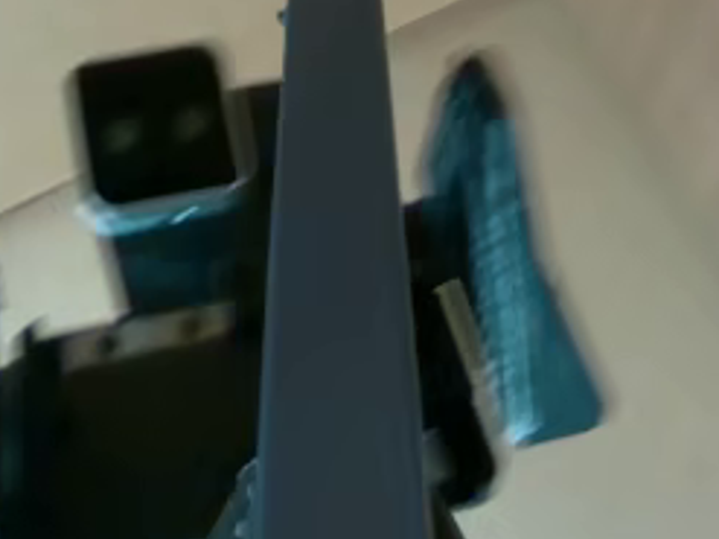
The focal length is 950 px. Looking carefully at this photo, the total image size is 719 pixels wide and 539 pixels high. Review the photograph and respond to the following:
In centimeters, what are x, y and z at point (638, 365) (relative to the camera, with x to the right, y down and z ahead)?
(24.0, 8.1, 81.9)

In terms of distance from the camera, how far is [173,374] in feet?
0.690

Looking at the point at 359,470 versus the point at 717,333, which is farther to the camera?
the point at 717,333

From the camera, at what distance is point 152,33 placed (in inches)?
26.13

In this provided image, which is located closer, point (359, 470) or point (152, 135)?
point (359, 470)

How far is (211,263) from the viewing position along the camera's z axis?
22.8 cm

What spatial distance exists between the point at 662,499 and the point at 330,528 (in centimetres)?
80.7

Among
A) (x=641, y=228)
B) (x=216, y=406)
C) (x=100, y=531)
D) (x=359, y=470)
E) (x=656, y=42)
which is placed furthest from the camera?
(x=641, y=228)

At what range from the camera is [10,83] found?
65.4 cm

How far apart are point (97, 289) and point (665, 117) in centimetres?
52.7

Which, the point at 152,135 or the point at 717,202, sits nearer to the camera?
the point at 152,135

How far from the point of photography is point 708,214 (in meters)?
0.801

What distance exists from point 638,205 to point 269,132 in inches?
25.52

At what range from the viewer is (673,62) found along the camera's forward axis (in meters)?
0.693

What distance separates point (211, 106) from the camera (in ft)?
0.787

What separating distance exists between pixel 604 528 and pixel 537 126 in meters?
0.350

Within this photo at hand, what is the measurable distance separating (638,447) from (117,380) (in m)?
0.680

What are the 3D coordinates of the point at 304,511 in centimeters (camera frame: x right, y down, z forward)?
(-0.4, 1.5, 6.3)

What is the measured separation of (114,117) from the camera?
0.766 feet

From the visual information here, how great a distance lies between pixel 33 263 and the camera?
0.883 meters

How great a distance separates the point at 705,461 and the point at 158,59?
69.4cm

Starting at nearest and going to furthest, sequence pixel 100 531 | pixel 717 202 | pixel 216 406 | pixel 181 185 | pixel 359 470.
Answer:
1. pixel 359 470
2. pixel 100 531
3. pixel 216 406
4. pixel 181 185
5. pixel 717 202

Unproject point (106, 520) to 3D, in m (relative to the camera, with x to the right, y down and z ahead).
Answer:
(-0.047, 0.047, 0.183)
